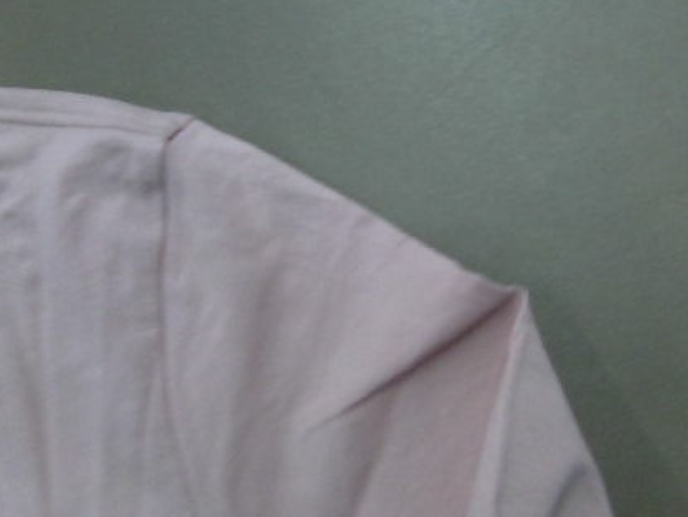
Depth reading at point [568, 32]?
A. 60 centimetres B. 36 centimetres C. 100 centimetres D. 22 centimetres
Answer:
D
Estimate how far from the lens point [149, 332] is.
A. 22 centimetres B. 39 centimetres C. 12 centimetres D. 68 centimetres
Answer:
A
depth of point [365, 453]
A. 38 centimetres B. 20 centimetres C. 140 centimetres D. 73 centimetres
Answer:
B
